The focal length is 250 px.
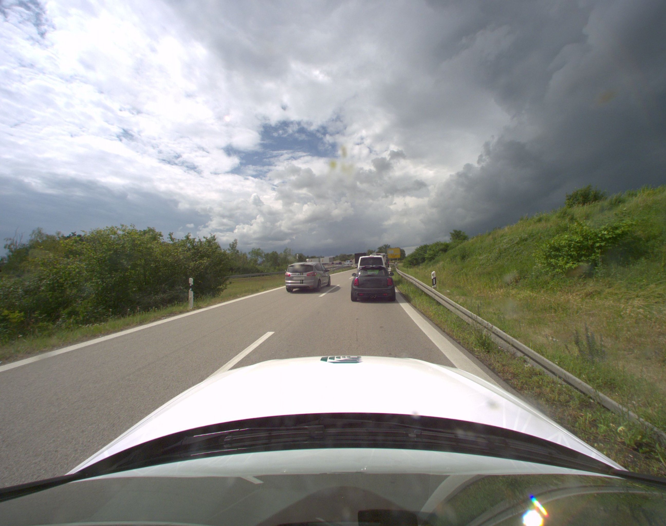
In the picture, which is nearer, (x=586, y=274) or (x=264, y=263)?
(x=586, y=274)

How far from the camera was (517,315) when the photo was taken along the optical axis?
22.1ft

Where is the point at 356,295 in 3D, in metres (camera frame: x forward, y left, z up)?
(9.48, -0.72, -1.28)

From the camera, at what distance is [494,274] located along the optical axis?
48.7 ft

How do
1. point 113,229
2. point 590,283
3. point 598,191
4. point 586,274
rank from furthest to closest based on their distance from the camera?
point 598,191 → point 113,229 → point 586,274 → point 590,283

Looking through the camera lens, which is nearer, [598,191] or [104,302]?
[104,302]

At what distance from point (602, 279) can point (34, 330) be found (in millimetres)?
21710

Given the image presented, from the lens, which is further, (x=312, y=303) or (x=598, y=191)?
(x=598, y=191)

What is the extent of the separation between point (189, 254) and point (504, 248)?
70.0 ft

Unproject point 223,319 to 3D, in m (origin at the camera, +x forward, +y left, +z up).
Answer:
(7.05, 3.23, -1.62)

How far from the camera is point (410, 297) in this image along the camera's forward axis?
982cm

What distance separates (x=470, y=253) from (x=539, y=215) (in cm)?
890

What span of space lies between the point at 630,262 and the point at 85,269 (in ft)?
72.9

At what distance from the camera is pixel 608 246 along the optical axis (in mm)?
9631

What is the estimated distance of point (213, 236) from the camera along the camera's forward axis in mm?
18395

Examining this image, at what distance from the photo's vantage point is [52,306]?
11.0m

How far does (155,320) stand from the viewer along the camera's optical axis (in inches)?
283

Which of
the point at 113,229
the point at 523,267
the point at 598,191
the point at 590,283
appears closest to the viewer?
the point at 590,283

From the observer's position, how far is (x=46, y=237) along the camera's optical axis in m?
44.5

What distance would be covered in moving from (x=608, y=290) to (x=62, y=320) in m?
20.1

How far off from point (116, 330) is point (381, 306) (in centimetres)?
752

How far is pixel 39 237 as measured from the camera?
143 ft

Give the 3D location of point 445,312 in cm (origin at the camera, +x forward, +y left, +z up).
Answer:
(678, -293, -137)
